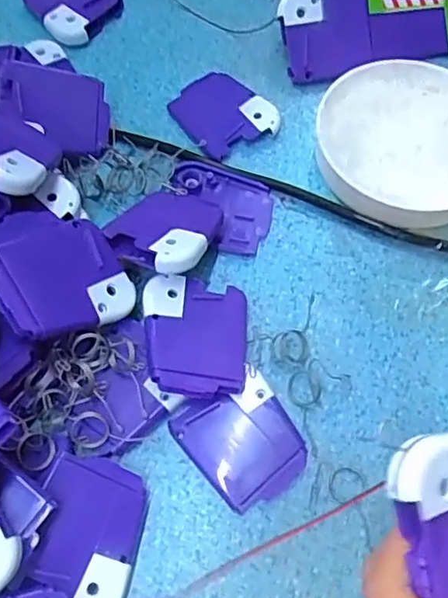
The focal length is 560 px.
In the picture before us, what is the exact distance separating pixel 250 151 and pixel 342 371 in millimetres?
148

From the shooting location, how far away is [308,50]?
349 millimetres

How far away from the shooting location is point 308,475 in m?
0.267

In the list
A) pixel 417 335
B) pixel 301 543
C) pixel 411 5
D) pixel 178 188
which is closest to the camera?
pixel 301 543

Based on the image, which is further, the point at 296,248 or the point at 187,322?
the point at 296,248

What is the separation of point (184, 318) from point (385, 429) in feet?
0.373

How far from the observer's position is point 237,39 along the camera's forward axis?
378mm

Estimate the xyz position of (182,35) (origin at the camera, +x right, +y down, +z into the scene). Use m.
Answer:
(-0.028, -0.178, 0.384)

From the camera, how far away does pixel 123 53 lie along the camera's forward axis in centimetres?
37.8

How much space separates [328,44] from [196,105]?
8.9 cm

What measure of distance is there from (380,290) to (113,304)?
5.58 inches

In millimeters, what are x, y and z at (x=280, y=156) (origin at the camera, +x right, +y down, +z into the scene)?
(34, -86, 344)

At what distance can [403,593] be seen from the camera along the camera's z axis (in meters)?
0.161

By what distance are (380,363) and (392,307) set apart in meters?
0.032

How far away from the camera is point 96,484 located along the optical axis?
9.86 inches

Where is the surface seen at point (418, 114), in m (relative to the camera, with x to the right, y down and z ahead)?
(0.115, -0.108, 0.332)

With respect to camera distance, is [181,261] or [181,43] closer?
[181,261]

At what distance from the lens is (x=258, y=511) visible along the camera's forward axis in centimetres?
26.0

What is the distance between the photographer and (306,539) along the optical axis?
255 mm

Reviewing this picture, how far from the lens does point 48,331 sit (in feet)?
0.823

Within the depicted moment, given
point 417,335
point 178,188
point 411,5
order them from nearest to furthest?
point 417,335 → point 178,188 → point 411,5

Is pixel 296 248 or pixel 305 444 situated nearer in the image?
pixel 305 444

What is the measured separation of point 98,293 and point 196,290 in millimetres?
49
